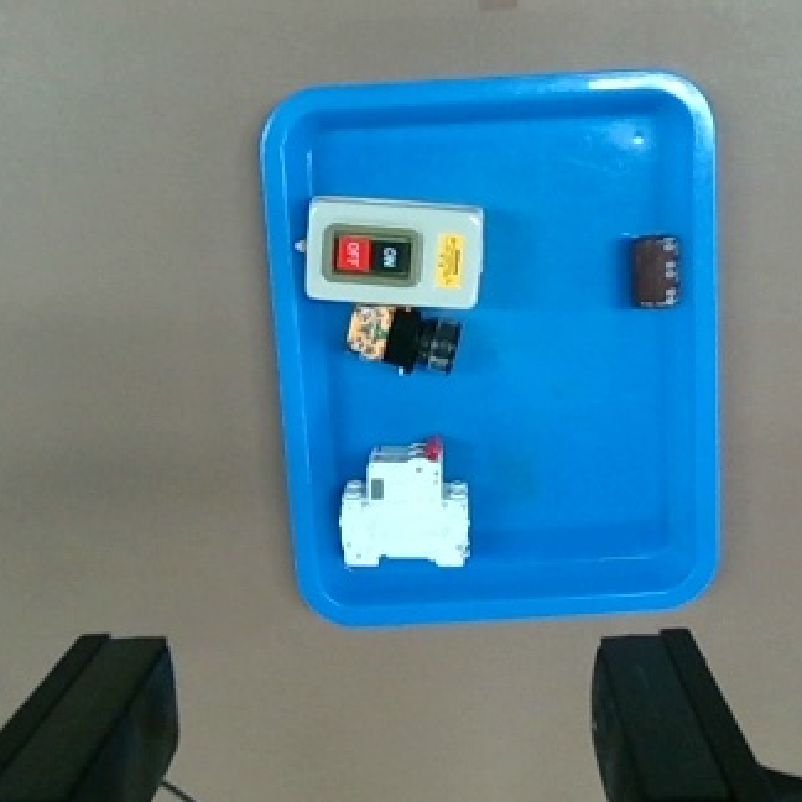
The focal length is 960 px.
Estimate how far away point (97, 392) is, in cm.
60.9
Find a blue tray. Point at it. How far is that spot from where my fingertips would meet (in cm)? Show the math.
Where the fingertips would meet: at (385, 685), depth ≈ 16.4 cm
Blue tray: at (573, 412), depth ≈ 61.2 cm
Forward = object depth − fingertip depth = 61.2 − 16.4 = 44.8 cm
Right of the fingertips ≈ 9.1 cm
Down from the fingertips ≈ -0.5 cm
Distance = √(forward² + right² + down²) = √(44.8² + 9.1² + (-0.5)²) = 45.7 cm
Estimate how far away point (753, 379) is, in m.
0.610
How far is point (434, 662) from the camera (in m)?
0.642
